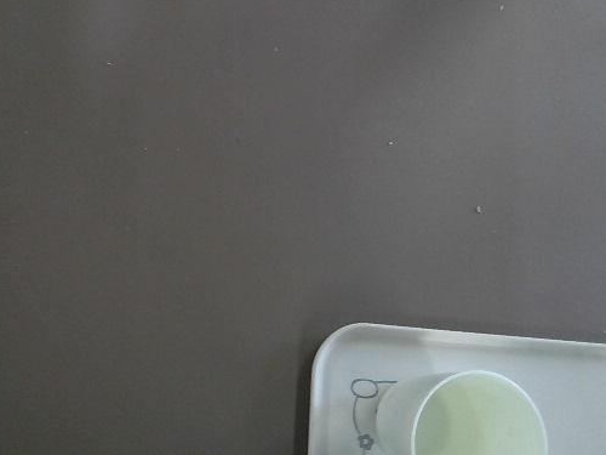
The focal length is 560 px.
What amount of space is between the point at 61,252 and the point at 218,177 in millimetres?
111

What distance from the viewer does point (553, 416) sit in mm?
400

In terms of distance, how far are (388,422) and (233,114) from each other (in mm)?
227

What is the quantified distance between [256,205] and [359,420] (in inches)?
6.16

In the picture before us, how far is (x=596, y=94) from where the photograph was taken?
1.507ft

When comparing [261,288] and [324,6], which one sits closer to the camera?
[261,288]

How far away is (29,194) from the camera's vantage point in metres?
0.352

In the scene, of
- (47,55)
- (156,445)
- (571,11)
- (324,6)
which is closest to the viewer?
(156,445)

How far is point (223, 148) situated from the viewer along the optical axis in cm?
38.5

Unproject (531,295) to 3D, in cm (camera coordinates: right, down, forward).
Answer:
(16.5, 4.9, 41.4)

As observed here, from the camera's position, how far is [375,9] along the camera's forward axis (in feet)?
1.412

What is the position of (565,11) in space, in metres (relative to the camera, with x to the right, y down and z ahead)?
(0.216, -0.178, 0.468)

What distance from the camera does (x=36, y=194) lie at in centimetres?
35.3

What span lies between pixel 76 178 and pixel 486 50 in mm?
321

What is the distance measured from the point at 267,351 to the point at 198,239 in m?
0.086

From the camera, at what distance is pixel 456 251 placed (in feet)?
1.339

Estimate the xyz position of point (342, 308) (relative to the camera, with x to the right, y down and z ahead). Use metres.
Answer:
(0.026, 0.055, 0.383)

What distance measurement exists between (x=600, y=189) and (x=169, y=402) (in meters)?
0.354

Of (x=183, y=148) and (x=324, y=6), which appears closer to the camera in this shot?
(x=183, y=148)

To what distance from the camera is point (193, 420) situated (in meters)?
0.349

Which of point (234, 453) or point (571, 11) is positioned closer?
point (234, 453)

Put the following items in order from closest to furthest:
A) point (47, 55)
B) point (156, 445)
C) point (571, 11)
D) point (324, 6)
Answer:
point (156, 445), point (47, 55), point (324, 6), point (571, 11)

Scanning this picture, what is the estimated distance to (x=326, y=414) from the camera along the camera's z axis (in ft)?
1.200
